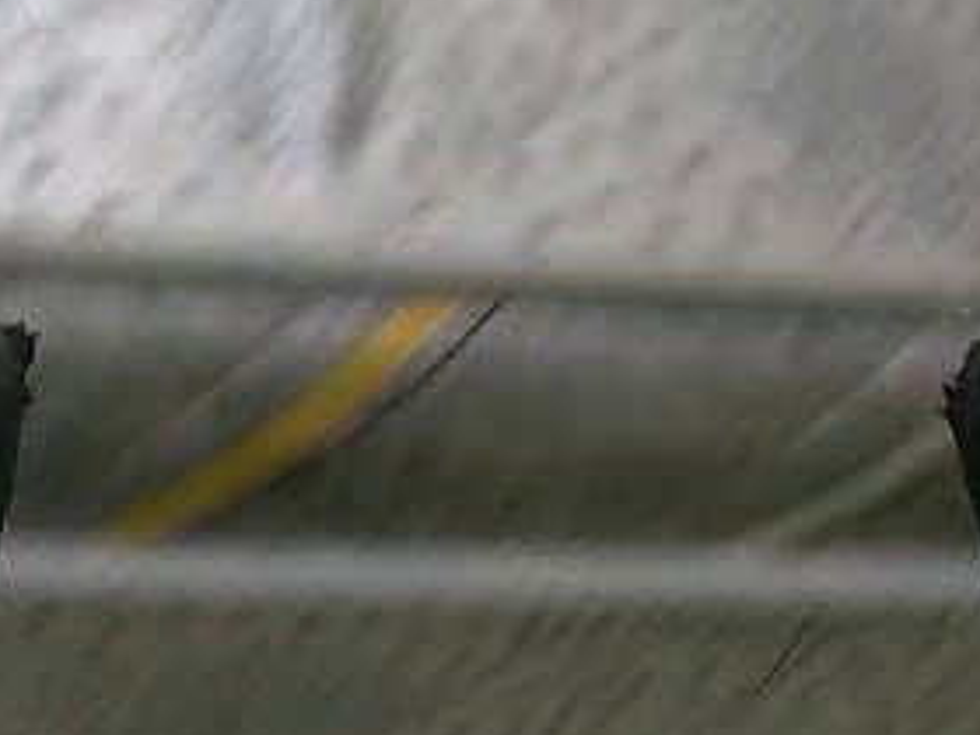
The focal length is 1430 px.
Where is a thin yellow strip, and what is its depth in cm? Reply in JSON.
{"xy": [362, 379], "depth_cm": 29.6}
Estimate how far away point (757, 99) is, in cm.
37.6
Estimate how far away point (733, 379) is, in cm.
31.3
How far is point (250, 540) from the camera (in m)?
0.303
